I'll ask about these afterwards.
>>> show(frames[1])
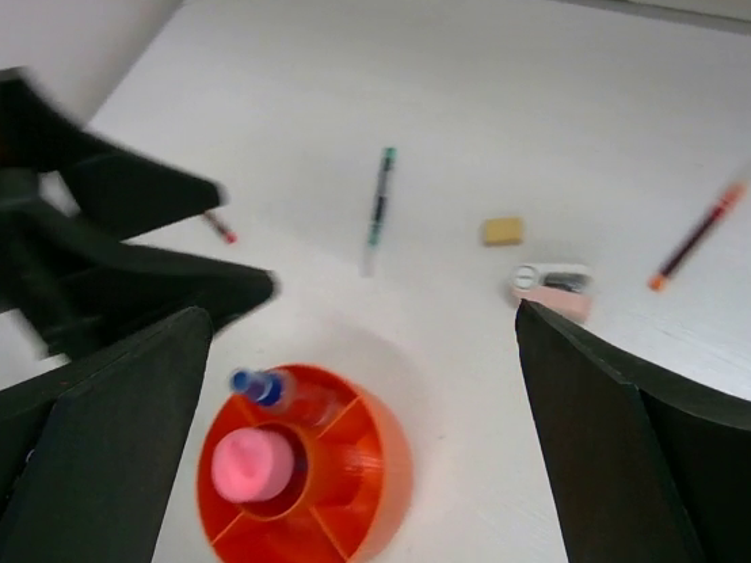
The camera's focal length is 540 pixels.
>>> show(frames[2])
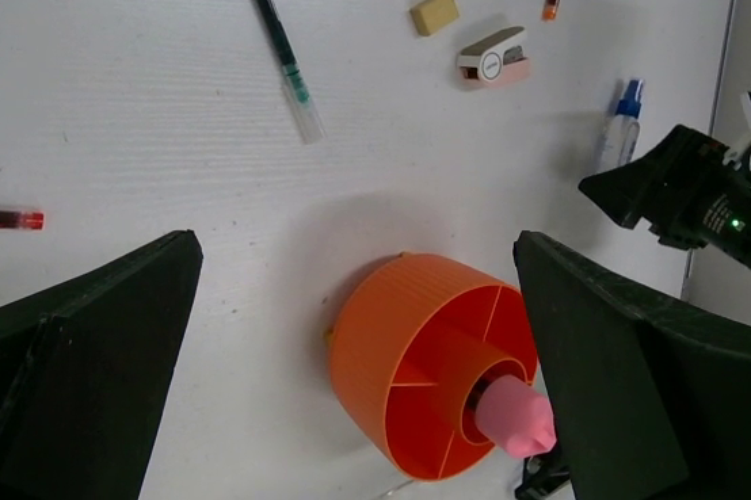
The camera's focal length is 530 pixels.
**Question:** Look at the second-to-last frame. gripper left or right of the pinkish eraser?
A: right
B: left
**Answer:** A

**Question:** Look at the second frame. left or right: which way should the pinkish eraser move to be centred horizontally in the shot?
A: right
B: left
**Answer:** B

